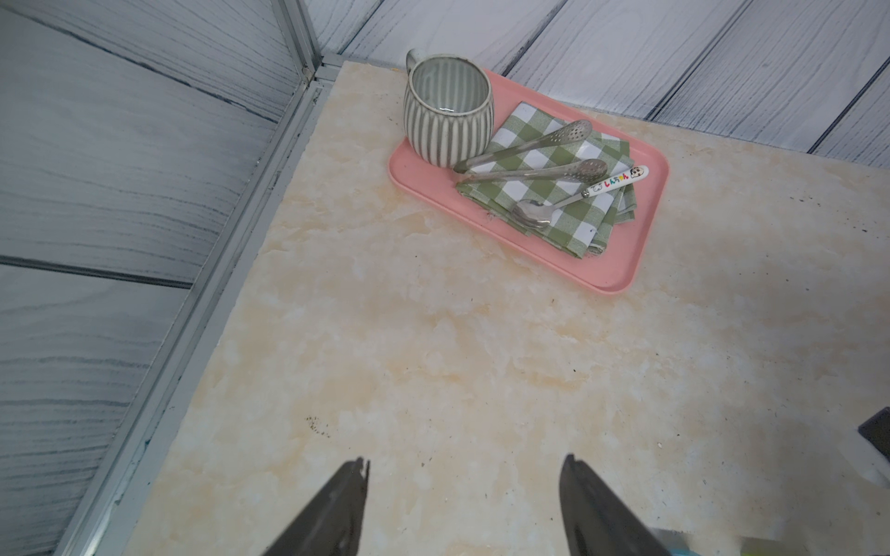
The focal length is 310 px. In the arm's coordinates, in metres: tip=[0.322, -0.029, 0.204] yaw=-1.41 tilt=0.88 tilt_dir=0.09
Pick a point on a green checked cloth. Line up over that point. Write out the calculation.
Green checked cloth: pixel (579, 232)
Where the gripper would land: (435, 447)
Error right in the image ≈ 0.154 m
Error up in the image ≈ 0.199 m
Image right, in the arm's axes = (cos(yaw), sin(yaw)) = (cos(-1.41), sin(-1.41)) = (0.160, -0.987)
Image up, in the arm's axes = (-sin(yaw), cos(yaw)) = (0.987, 0.160)
Move = error right × image right + error up × image up = 0.154 × (0.160, -0.987) + 0.199 × (0.987, 0.160) = (0.221, -0.120) m
Target = tip + move = (0.322, -0.029) + (0.221, -0.120) = (0.543, -0.149) m
Length of the move = √(0.221² + (-0.120)²) = 0.251 m
Lined up already (within 0.02 m)? 0.251 ≥ 0.02, so no
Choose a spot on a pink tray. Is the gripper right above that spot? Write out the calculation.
Pink tray: pixel (604, 273)
Where the gripper would land: (435, 447)
Error right in the image ≈ 0.182 m
Error up in the image ≈ 0.161 m
Image right, in the arm's axes = (cos(yaw), sin(yaw)) = (cos(-1.41), sin(-1.41)) = (0.160, -0.987)
Image up, in the arm's axes = (-sin(yaw), cos(yaw)) = (0.987, 0.160)
Move = error right × image right + error up × image up = 0.182 × (0.160, -0.987) + 0.161 × (0.987, 0.160) = (0.188, -0.154) m
Target = tip + move = (0.322, -0.029) + (0.188, -0.154) = (0.510, -0.183) m
Length of the move = √(0.188² + (-0.154)²) = 0.243 m
Lined up (within 0.02 m)? 0.243 ≥ 0.02, so no
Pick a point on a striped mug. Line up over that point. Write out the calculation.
Striped mug: pixel (452, 82)
Where the gripper would land: (435, 447)
Error right in the image ≈ 0.011 m
Error up in the image ≈ 0.357 m
Image right, in the arm's axes = (cos(yaw), sin(yaw)) = (cos(-1.41), sin(-1.41)) = (0.160, -0.987)
Image up, in the arm's axes = (-sin(yaw), cos(yaw)) = (0.987, 0.160)
Move = error right × image right + error up × image up = 0.011 × (0.160, -0.987) + 0.357 × (0.987, 0.160) = (0.354, 0.046) m
Target = tip + move = (0.322, -0.029) + (0.354, 0.046) = (0.676, 0.017) m
Length of the move = √(0.354² + 0.046²) = 0.357 m
Lined up already (within 0.02 m)? 0.357 ≥ 0.02, so no
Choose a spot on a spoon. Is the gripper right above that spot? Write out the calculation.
Spoon: pixel (573, 132)
Where the gripper would land: (435, 447)
Error right in the image ≈ 0.160 m
Error up in the image ≈ 0.326 m
Image right, in the arm's axes = (cos(yaw), sin(yaw)) = (cos(-1.41), sin(-1.41)) = (0.160, -0.987)
Image up, in the arm's axes = (-sin(yaw), cos(yaw)) = (0.987, 0.160)
Move = error right × image right + error up × image up = 0.160 × (0.160, -0.987) + 0.326 × (0.987, 0.160) = (0.347, -0.106) m
Target = tip + move = (0.322, -0.029) + (0.347, -0.106) = (0.669, -0.135) m
Length of the move = √(0.347² + (-0.106)²) = 0.363 m
Lined up (within 0.02 m)? 0.363 ≥ 0.02, so no
